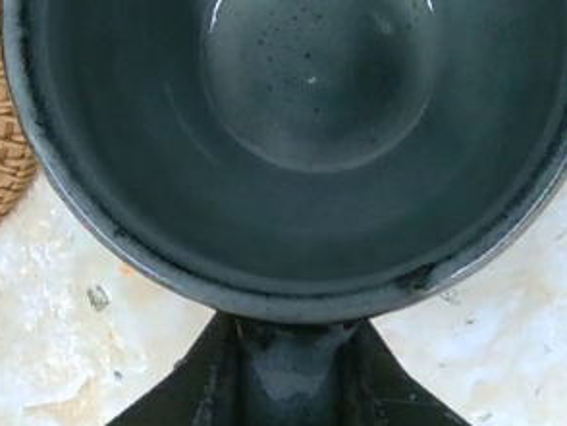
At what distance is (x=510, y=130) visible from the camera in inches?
4.24

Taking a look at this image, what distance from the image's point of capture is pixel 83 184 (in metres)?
0.10

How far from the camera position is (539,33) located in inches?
4.17

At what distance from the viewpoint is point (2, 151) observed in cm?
21.6

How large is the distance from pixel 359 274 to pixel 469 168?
2.4cm

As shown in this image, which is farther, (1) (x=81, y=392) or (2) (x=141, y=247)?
(1) (x=81, y=392)

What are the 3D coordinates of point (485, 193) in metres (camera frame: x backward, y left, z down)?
(-0.105, -0.028, -0.003)

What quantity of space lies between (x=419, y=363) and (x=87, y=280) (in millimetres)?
101

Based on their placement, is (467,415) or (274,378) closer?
(274,378)

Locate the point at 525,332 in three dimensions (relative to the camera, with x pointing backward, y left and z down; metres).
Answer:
(-0.212, -0.069, 0.034)

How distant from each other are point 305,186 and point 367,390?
0.123 feet

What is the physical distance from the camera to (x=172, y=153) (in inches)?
4.60

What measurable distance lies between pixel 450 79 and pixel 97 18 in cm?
5.6

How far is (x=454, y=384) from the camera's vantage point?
0.22m

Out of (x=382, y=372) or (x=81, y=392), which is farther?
(x=81, y=392)

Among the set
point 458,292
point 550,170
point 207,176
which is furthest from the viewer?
point 458,292

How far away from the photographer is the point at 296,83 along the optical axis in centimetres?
12.8

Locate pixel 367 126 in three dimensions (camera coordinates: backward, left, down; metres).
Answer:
(-0.127, -0.014, -0.015)

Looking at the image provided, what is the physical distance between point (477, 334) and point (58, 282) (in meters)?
0.12

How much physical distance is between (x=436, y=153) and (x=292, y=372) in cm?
4.1

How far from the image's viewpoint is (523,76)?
0.11m

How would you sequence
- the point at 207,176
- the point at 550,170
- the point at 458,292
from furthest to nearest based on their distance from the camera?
the point at 458,292, the point at 207,176, the point at 550,170

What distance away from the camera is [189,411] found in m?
0.09
